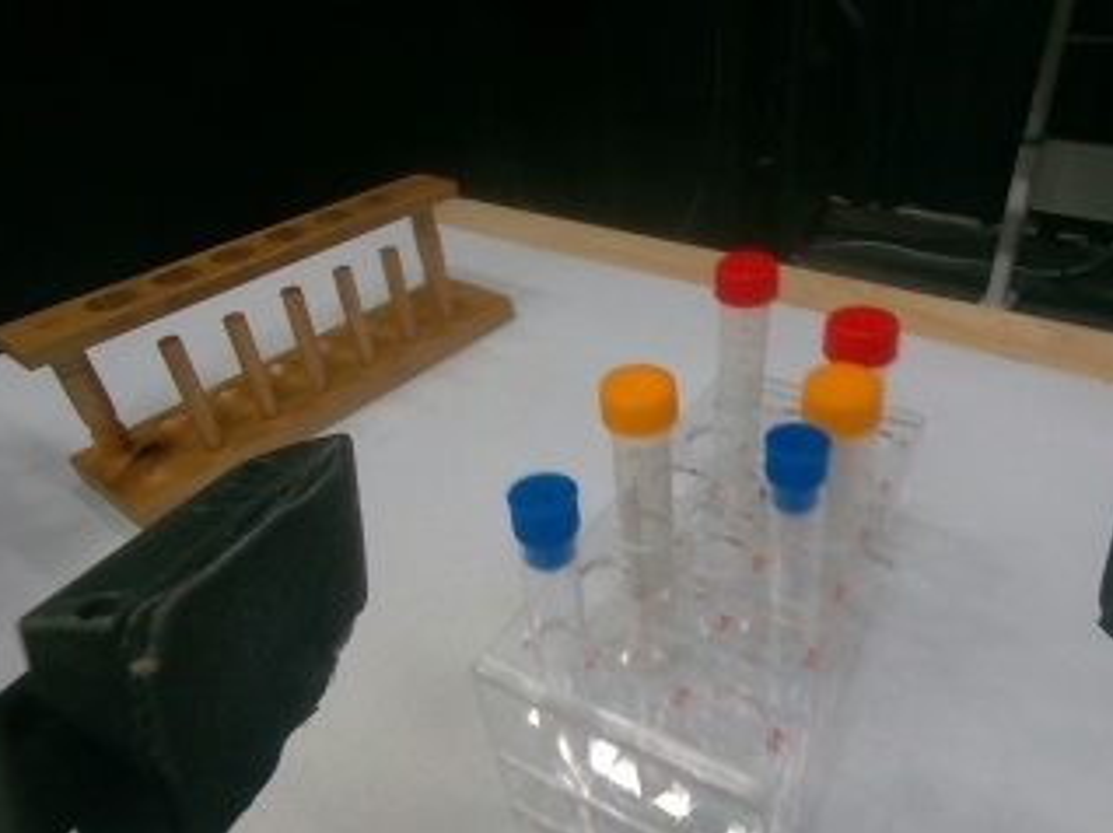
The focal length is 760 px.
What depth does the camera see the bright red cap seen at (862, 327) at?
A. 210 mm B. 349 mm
A. 210 mm
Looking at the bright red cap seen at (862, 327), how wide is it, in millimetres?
20 mm
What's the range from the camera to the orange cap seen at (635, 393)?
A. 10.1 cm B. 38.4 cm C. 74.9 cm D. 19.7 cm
D. 19.7 cm
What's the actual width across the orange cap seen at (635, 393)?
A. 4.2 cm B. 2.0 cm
B. 2.0 cm
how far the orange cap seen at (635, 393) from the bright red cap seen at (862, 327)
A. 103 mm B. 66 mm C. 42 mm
B. 66 mm
